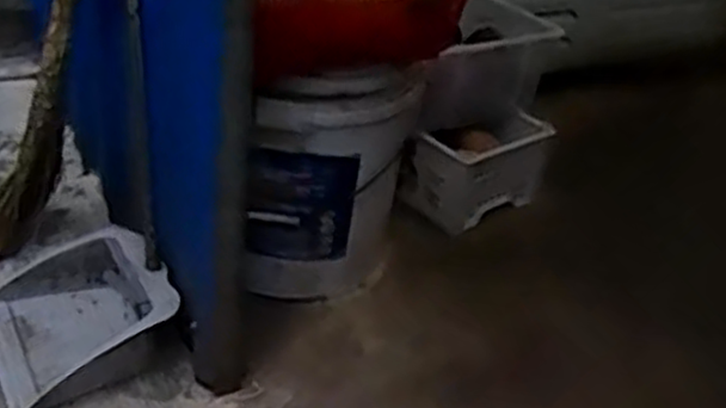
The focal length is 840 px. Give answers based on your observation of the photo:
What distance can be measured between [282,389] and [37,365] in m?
0.353

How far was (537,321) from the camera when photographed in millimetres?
1340

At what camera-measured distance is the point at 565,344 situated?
1.292 metres

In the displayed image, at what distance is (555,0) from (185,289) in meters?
1.363

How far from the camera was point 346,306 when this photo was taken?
4.589 ft

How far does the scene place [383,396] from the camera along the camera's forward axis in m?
1.185

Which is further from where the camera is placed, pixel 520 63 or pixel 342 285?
pixel 520 63

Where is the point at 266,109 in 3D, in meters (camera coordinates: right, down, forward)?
(-0.130, -0.128, 1.125)

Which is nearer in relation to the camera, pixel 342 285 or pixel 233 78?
pixel 233 78

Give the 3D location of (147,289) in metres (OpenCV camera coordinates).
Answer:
(-0.324, 0.128, 1.247)

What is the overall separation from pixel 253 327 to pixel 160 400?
0.181 metres

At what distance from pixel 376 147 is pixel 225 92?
36.4cm

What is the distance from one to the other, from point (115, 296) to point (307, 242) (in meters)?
0.317

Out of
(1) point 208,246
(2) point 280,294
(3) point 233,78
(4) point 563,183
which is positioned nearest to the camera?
(3) point 233,78

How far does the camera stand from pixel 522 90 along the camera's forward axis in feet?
5.640

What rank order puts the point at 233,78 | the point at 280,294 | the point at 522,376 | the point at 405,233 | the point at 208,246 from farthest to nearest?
the point at 405,233, the point at 280,294, the point at 522,376, the point at 208,246, the point at 233,78

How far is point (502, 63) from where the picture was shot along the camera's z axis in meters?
1.647

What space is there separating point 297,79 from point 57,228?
0.609 metres

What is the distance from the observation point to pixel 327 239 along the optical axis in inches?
51.75

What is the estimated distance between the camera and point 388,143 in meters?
1.282

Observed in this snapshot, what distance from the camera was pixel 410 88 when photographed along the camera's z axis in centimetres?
123.3

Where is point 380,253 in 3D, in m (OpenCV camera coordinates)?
(0.030, 0.085, 1.439)

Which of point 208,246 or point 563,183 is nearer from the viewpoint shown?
point 208,246
